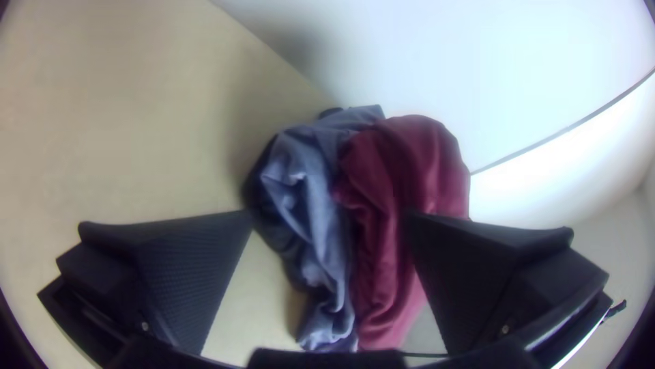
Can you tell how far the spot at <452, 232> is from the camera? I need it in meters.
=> 0.066 meters
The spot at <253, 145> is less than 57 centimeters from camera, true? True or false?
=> true
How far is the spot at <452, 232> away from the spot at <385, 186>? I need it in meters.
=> 0.104 meters
